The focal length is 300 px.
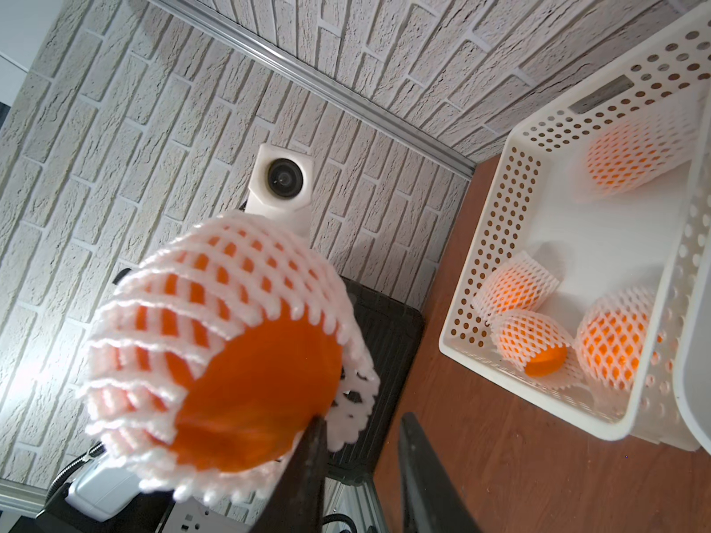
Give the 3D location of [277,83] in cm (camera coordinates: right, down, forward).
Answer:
(-17.9, -39.6, 69.6)

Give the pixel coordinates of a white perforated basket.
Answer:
[497,258]

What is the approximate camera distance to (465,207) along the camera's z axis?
2.228 feet

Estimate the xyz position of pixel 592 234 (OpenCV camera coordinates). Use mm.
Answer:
(277, -35, 341)

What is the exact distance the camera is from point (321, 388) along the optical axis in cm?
9.3

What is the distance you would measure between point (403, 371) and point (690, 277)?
50.1 cm

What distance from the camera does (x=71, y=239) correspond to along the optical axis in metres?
0.629

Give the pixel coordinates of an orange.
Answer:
[257,392]

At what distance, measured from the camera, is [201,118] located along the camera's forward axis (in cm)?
66.8

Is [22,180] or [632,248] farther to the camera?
[22,180]

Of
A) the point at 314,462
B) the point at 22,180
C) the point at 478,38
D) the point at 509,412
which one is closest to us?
the point at 314,462

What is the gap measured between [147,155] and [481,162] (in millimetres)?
764

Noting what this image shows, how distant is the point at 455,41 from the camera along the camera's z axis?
459 mm

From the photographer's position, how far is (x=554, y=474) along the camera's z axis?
0.293 meters

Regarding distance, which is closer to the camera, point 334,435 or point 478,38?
point 334,435

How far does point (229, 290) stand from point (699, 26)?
41.1cm

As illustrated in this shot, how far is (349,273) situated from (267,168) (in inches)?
22.01

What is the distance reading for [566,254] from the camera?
0.366 meters

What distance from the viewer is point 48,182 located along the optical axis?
2.032 feet
